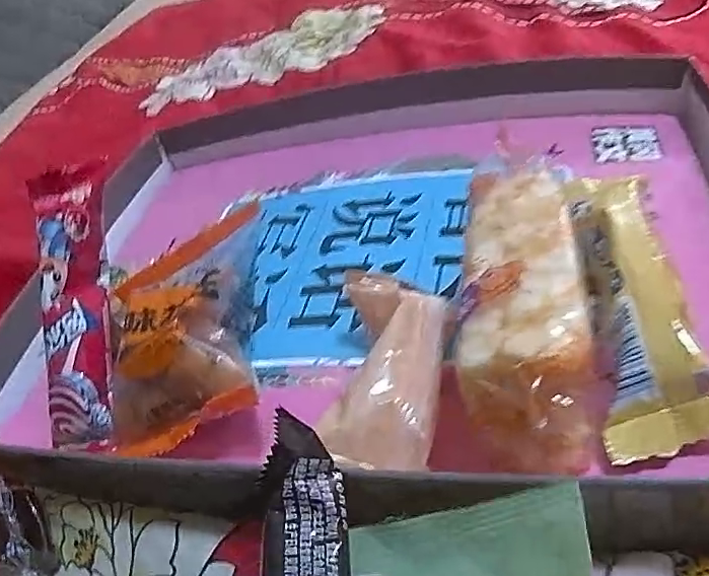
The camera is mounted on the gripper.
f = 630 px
From the lens, the point at (19, 567) is about 17.5 cm away.
The distance from the camera to the grey tray at (688, 514) is 11.9 cm.
Checking the point at (296, 278) against the point at (254, 443), the one with less depth is the point at (254, 443).
Measured from the camera, the farther of the point at (245, 97) and the point at (552, 502) is the point at (245, 97).
